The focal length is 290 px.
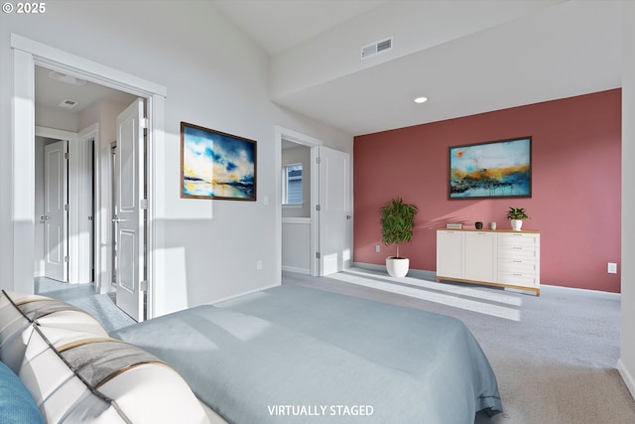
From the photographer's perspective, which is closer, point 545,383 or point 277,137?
point 545,383

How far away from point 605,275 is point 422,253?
2197 mm

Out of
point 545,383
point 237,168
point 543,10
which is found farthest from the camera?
point 237,168

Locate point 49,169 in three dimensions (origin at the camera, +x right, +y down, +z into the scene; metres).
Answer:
(-4.27, -0.68, 4.60)

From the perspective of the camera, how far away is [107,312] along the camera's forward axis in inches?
119

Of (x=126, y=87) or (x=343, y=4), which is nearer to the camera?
(x=126, y=87)

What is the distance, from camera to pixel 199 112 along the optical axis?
121 inches

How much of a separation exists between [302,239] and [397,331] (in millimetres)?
3966

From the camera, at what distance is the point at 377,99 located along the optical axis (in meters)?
3.84

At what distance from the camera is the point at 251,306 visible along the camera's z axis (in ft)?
4.88

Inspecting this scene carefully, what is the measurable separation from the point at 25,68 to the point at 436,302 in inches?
163

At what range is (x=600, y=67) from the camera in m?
2.97

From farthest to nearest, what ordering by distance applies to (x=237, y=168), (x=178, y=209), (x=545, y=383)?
(x=237, y=168) > (x=178, y=209) > (x=545, y=383)

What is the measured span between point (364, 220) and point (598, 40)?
3.77 meters

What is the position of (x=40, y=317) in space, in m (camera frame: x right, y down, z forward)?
(-0.58, 0.22, 0.60)

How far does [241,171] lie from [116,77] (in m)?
1.48

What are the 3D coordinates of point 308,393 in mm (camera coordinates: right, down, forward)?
(-22, 419, 668)

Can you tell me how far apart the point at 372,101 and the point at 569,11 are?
2079mm

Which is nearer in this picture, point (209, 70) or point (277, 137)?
point (209, 70)

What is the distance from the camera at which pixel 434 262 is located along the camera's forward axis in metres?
4.70

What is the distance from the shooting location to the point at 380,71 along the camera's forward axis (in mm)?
3082

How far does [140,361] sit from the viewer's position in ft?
1.59

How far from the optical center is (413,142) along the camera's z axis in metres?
4.96
